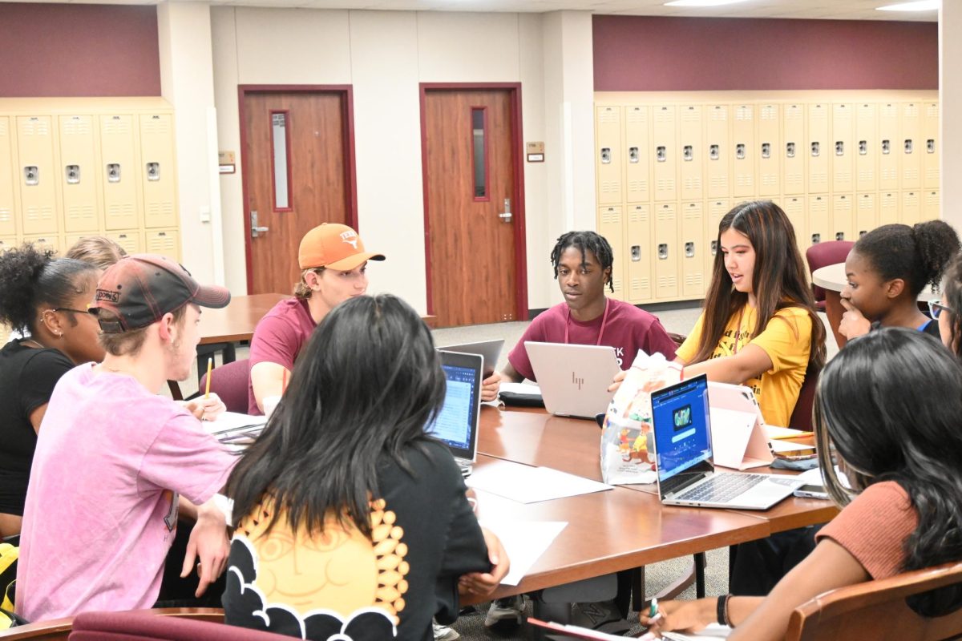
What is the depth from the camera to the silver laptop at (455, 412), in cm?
275.2
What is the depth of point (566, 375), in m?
3.328
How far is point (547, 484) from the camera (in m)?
2.598
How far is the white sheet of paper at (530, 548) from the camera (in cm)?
216.0
